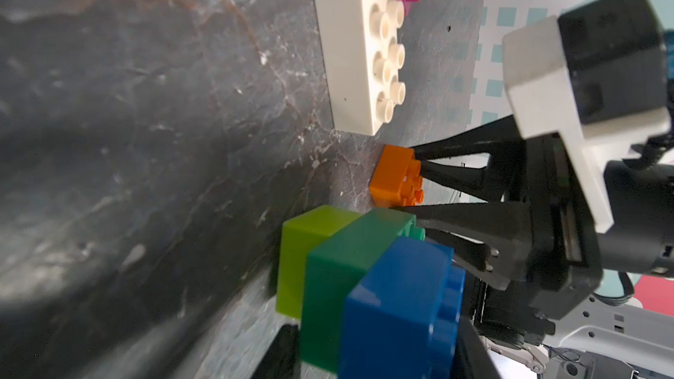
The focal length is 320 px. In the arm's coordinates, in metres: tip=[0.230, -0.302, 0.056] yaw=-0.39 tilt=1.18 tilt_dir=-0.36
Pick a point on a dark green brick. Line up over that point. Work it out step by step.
Dark green brick: at (343, 277)
Going straight down, the gripper lands at: (334, 331)
Gap right in the picture ≈ 0.004 m
Gap up in the picture ≈ 0.018 m
Picture right, in the arm's axes = (cos(yaw), sin(yaw)) = (cos(-0.39), sin(-0.39)) = (0.925, -0.380)
Picture up, in the arm's axes = (-sin(yaw), cos(yaw)) = (0.380, 0.925)
Move = gap right * picture right + gap up * picture up = 0.004 * (0.925, -0.380) + 0.018 * (0.380, 0.925) = (0.011, 0.015) m
Target = tip + move = (0.230, -0.302) + (0.011, 0.015) = (0.241, -0.287) m
Distance to move = sqrt(0.011^2 + 0.015^2) = 0.019 m
Lined up before the move (within 0.02 m)? 0.019 < 0.02, so yes
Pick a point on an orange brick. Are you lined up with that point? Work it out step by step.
Orange brick: at (395, 177)
Going straight down, the gripper lands at: (334, 331)
Gap right in the picture ≈ 0.107 m
Gap up in the picture ≈ -0.005 m, after correcting for the viewing angle (in raw pixels, the point is above the landing spot)
Picture right, in the arm's axes = (cos(yaw), sin(yaw)) = (cos(-0.39), sin(-0.39)) = (0.925, -0.380)
Picture up, in the arm's axes = (-sin(yaw), cos(yaw)) = (0.380, 0.925)
Move = gap right * picture right + gap up * picture up = 0.107 * (0.925, -0.380) + (-0.005) * (0.380, 0.925) = (0.097, -0.045) m
Target = tip + move = (0.230, -0.302) + (0.097, -0.045) = (0.327, -0.347) m
Distance to move = sqrt(0.097^2 + (-0.045)^2) = 0.107 m
Lined up (within 0.02 m)? 0.107 >= 0.02, so no
